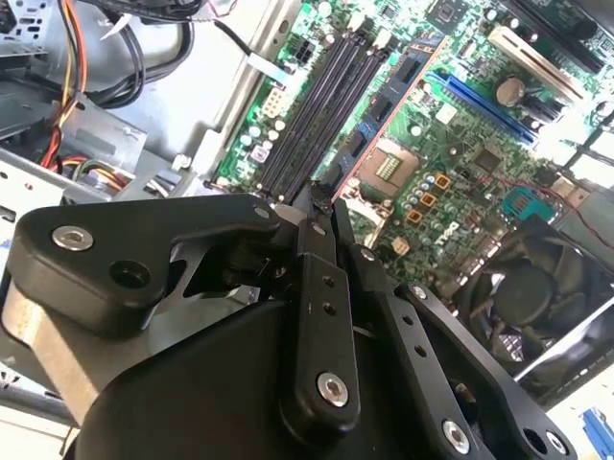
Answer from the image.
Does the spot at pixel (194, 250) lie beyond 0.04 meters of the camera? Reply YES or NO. YES
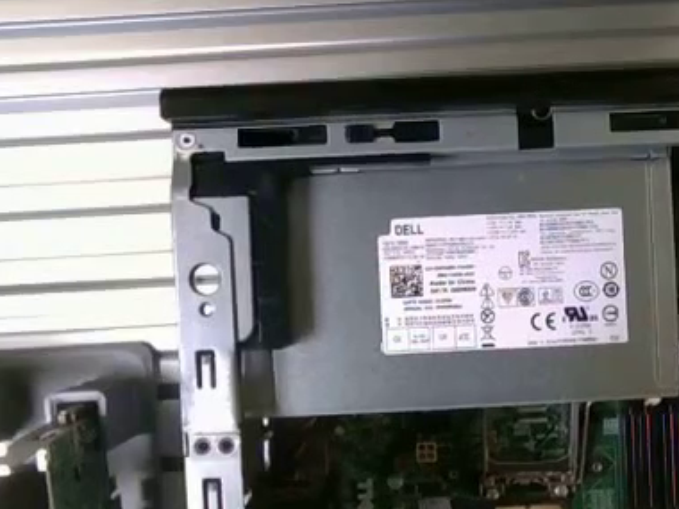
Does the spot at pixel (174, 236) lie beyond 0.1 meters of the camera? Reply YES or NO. YES
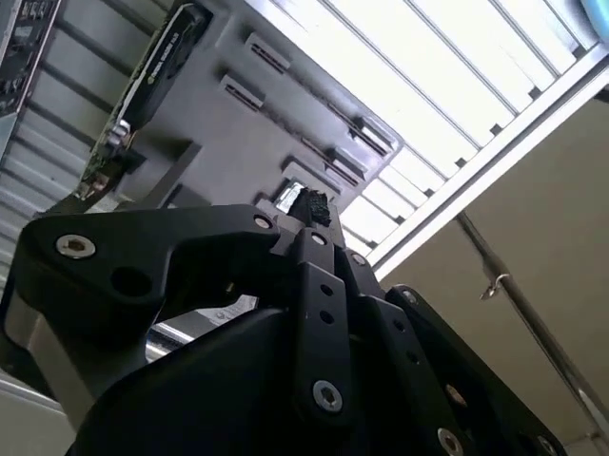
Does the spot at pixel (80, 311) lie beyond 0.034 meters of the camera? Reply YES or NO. YES
